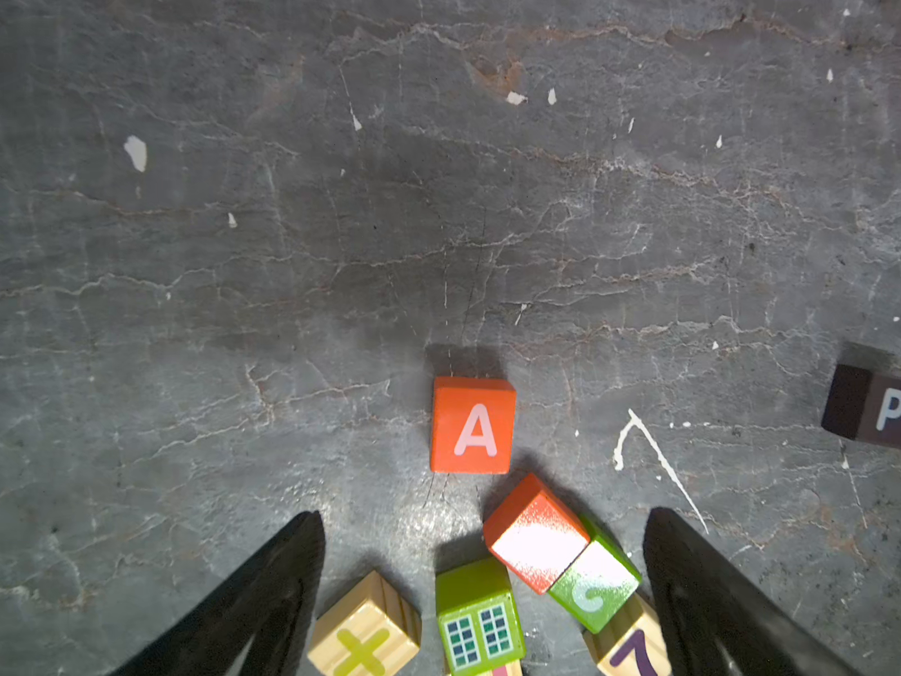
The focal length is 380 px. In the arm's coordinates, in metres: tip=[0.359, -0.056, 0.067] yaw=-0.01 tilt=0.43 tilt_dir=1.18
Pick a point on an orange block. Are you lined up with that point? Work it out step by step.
Orange block: pixel (472, 402)
Where the gripper would land: (466, 463)
Error right in the image ≈ 0.002 m
Error up in the image ≈ 0.021 m
Image right, in the arm's axes = (cos(yaw), sin(yaw)) = (cos(-0.01), sin(-0.01)) = (1.000, -0.010)
Image up, in the arm's axes = (-sin(yaw), cos(yaw)) = (0.010, 1.000)
Move = error right · image right + error up · image up = 0.002 · (1.000, -0.010) + 0.021 · (0.010, 1.000) = (0.002, 0.021) m
New position = tip + move = (0.359, -0.056) + (0.002, 0.021) = (0.361, -0.035) m
Distance to move = √(0.002² + 0.021²) = 0.021 m
Lined up (within 0.02 m)? 0.021 ≥ 0.02, so no
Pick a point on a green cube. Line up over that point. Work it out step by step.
Green cube: pixel (476, 604)
Where the gripper would land: (466, 463)
Error right in the image ≈ 0.002 m
Error up in the image ≈ -0.049 m
Image right, in the arm's axes = (cos(yaw), sin(yaw)) = (cos(-0.01), sin(-0.01)) = (1.000, -0.010)
Image up, in the arm's axes = (-sin(yaw), cos(yaw)) = (0.010, 1.000)
Move = error right · image right + error up · image up = 0.002 · (1.000, -0.010) + (-0.049) · (0.010, 1.000) = (0.002, -0.049) m
New position = tip + move = (0.359, -0.056) + (0.002, -0.049) = (0.361, -0.105) m
Distance to move = √(0.002² + (-0.049)²) = 0.049 m
Already lined up (within 0.02 m)? 0.049 ≥ 0.02, so no
